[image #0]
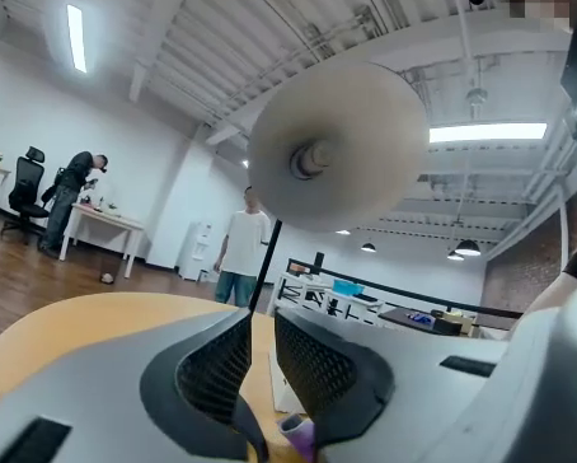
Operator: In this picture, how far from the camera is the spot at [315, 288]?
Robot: 8.7 ft
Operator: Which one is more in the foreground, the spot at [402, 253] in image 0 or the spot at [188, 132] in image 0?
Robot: The spot at [188, 132] in image 0
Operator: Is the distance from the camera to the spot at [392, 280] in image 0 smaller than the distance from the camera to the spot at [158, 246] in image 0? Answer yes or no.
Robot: No
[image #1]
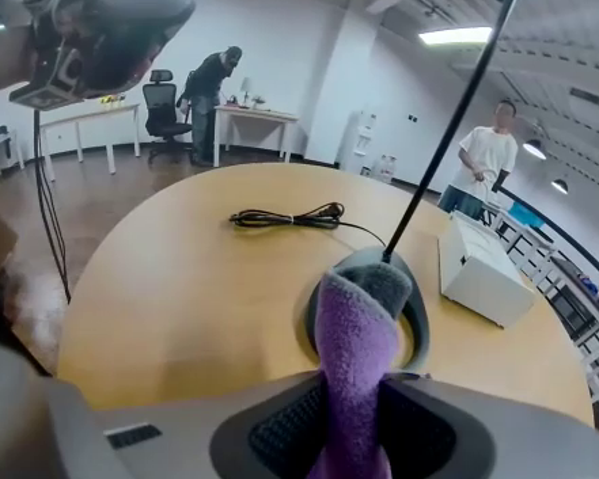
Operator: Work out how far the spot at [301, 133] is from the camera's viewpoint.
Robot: 11.1 ft
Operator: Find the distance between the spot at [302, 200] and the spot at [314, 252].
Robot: 0.6 ft
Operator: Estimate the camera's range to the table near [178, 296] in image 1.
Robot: 0.7 ft
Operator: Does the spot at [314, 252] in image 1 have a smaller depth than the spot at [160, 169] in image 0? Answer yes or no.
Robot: Yes
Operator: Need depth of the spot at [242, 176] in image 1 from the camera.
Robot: 1.6 ft
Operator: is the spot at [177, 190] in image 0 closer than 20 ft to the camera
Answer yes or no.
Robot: Yes
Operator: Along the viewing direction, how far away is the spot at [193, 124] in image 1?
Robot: 7.8 ft
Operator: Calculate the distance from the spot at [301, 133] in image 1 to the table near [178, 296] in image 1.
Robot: 12.1 ft
